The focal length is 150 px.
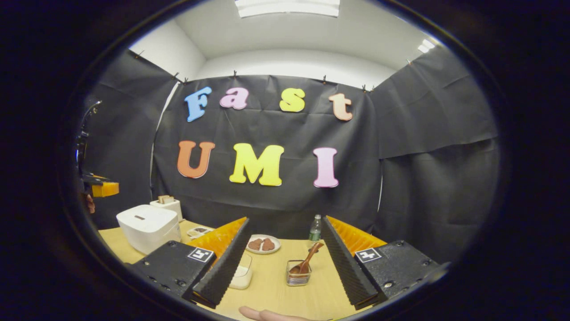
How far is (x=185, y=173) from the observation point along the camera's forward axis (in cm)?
83.0

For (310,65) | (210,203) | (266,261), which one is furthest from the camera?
(310,65)

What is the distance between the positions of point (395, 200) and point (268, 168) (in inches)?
34.96

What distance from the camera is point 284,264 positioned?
469 mm

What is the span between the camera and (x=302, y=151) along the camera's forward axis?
957 millimetres

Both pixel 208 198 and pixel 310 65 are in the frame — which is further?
pixel 310 65

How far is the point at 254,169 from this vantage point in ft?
3.04

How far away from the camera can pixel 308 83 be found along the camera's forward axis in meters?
1.07

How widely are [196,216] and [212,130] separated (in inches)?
28.00

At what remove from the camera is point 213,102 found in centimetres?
95.1

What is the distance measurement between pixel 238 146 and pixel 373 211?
3.629 ft

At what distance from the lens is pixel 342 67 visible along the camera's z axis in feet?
3.85

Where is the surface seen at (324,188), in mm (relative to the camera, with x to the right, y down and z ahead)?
(253, 188, 904)

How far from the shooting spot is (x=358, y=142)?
0.96 meters

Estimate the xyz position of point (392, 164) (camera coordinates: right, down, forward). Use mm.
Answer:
(723, 9, 780)

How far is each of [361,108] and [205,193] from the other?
4.625 ft

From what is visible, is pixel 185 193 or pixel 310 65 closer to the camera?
pixel 185 193

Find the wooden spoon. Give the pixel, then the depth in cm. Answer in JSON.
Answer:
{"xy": [304, 265], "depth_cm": 35.0}

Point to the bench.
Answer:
(276, 290)
